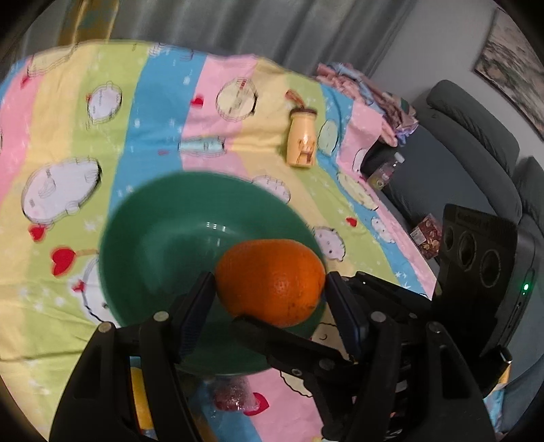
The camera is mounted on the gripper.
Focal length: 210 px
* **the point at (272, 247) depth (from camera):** 106 millimeters.
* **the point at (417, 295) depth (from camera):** 133 millimeters.
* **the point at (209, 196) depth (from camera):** 240 millimeters.
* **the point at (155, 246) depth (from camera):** 211 millimeters.
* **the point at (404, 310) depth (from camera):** 115 millimeters.
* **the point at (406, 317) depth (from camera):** 110 millimeters.
